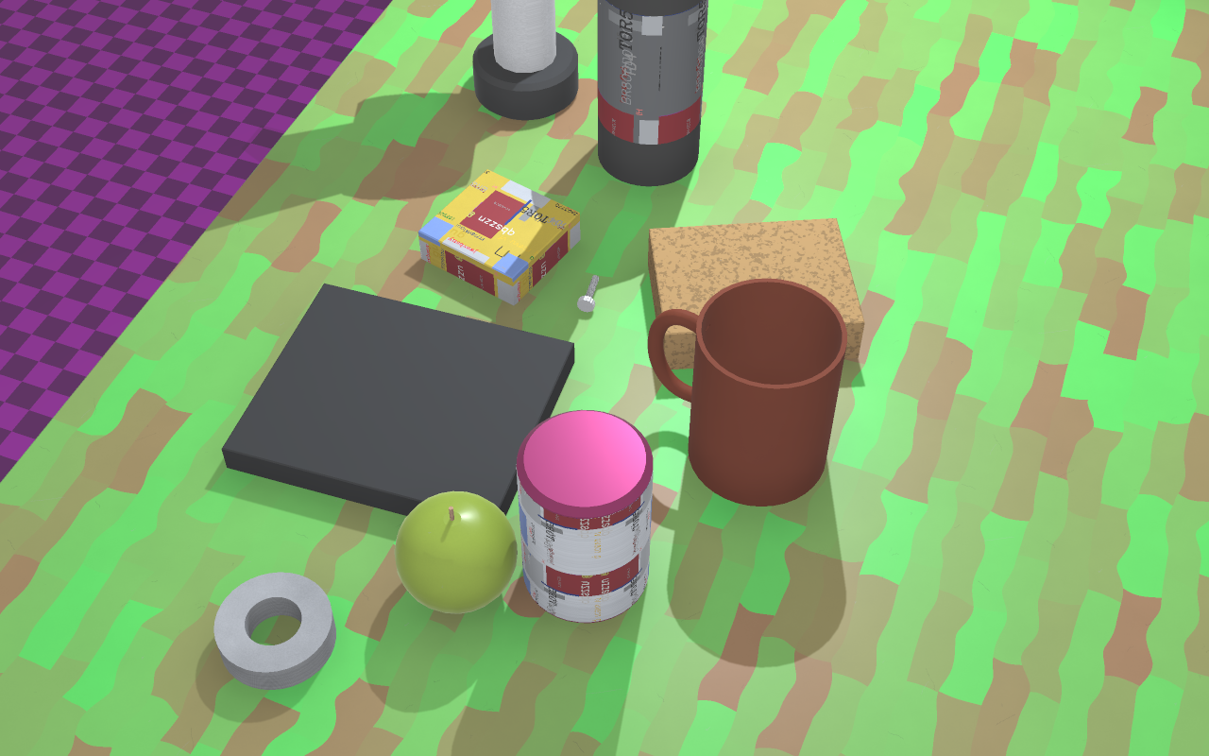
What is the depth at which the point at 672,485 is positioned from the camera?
96.0cm

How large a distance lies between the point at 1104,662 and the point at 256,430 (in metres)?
0.522

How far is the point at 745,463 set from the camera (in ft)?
3.019

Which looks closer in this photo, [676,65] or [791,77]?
[676,65]

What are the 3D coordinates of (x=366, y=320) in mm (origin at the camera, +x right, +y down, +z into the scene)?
(-157, -38, 1023)

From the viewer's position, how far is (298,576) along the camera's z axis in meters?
0.891

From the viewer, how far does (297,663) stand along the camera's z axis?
2.801 feet

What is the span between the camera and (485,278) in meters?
1.059

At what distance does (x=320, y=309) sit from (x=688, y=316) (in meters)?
0.262

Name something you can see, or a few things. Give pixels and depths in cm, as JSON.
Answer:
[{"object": "can", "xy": [585, 514], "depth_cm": 81.2}, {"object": "mug", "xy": [754, 420], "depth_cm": 88.9}]

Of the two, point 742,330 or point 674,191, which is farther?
point 674,191

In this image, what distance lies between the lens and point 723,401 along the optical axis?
0.891m

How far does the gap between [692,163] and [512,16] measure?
0.170 meters

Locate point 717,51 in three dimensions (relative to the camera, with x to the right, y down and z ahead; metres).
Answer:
(0.091, -0.263, 1.250)

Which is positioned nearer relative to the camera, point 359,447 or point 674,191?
point 359,447

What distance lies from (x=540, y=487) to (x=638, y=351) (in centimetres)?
23.3

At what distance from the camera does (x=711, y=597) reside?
90.6cm

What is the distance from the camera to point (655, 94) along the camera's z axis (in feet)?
3.537
